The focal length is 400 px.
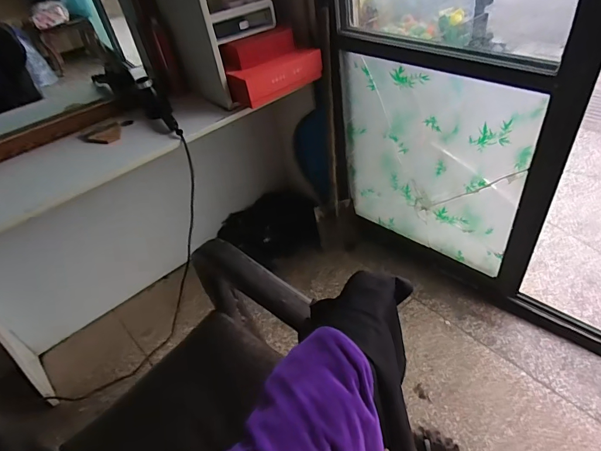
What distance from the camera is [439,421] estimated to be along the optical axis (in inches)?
48.95

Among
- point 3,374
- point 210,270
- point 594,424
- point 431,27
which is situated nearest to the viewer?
point 210,270

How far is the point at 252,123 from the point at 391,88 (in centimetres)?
66.9

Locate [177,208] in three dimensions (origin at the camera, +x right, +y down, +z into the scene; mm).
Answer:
(-493, -70, 1677)

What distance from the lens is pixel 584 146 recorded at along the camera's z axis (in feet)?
7.233

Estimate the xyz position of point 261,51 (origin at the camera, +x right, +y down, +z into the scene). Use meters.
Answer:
(-0.131, -0.606, 1.421)

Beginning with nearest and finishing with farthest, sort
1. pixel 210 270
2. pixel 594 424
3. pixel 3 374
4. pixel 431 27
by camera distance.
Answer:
pixel 210 270 < pixel 594 424 < pixel 3 374 < pixel 431 27

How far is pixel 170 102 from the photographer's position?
1.496 metres

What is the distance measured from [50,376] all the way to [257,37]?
1407mm

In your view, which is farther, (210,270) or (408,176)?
(408,176)

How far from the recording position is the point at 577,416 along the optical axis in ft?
3.886

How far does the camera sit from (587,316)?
1.428 metres

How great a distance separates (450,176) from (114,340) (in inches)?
56.30

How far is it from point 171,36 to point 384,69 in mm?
745

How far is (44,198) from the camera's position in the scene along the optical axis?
1304mm

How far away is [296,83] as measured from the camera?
1406 mm

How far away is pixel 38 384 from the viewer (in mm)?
1454

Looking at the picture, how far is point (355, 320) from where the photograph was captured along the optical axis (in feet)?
1.977

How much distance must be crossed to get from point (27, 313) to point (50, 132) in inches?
24.57

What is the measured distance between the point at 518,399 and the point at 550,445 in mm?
146

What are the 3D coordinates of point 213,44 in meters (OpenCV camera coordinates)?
(-0.269, -0.566, 1.289)

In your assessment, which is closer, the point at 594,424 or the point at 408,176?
the point at 594,424

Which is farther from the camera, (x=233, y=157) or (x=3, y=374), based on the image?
(x=233, y=157)
